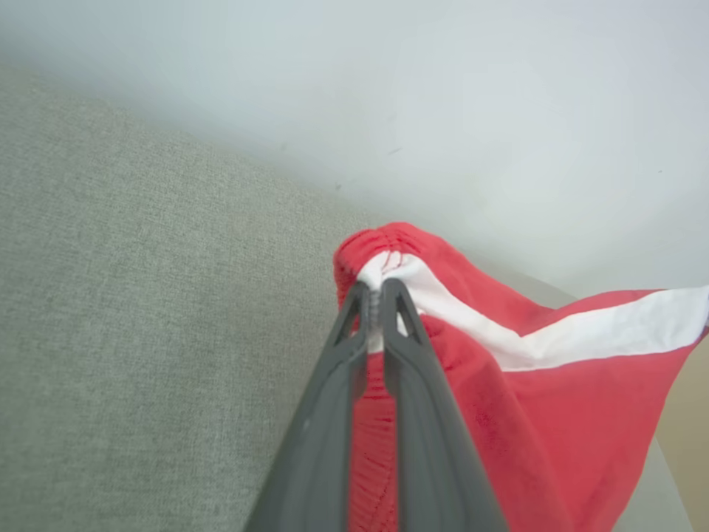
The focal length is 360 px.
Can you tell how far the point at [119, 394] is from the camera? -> About 15.1 centimeters.
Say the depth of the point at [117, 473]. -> It's roughly 13.6 centimeters from the lens.
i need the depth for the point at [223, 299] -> Estimated at 20.6 centimeters.
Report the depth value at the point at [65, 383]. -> 14.2 centimeters or so.
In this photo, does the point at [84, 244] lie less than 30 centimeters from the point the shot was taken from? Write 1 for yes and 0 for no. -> 1
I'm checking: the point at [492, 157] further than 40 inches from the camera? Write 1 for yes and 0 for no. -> 0
